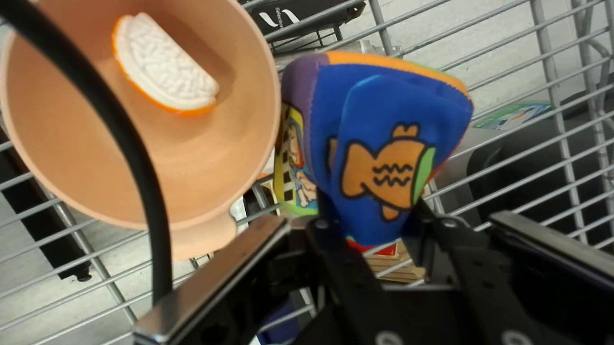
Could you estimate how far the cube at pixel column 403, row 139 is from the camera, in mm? 128 mm
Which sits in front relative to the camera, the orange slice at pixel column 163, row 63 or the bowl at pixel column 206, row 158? the orange slice
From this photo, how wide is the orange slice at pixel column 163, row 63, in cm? 3.0 cm
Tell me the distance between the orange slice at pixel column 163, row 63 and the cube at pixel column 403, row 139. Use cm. 12.4 cm
